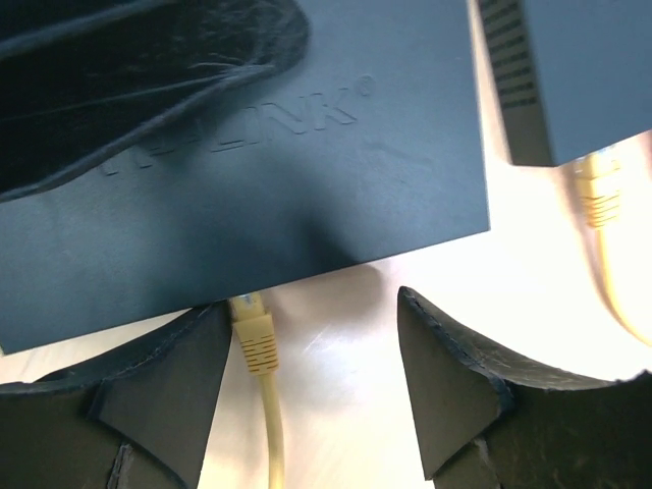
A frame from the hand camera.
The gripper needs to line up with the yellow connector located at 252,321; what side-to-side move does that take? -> left by 21 mm
